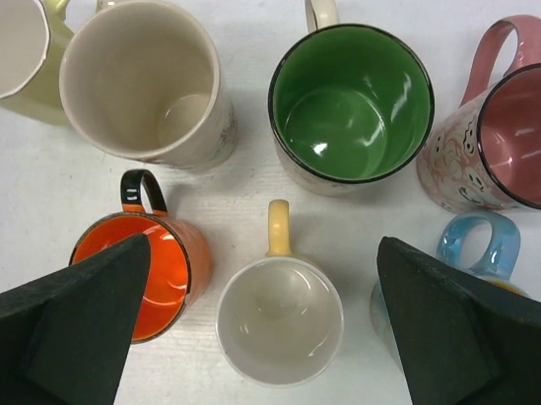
from the camera's view, the pink mug seen at column 510, row 150 is, relative to the orange mug seen at column 160, row 305, on the right.
From the camera's view, the hand is located, with respect to the green-lined mug seen at column 353, row 102, on the left.
Left/right direction to push the yellow handle seen at column 278, row 207 to the pink mug seen at column 510, row 150: right.
Sliding the yellow handle seen at column 278, row 207 over to the green-lined mug seen at column 353, row 102 would move it in the image in this vertical direction: up.
The answer for where the green-lined mug seen at column 353, row 102 is vertically in the image relative to the orange mug seen at column 160, row 305 is up.
In this shot, the vertical image direction of the pink mug seen at column 510, row 150 with respect to the orange mug seen at column 160, row 305 is up.
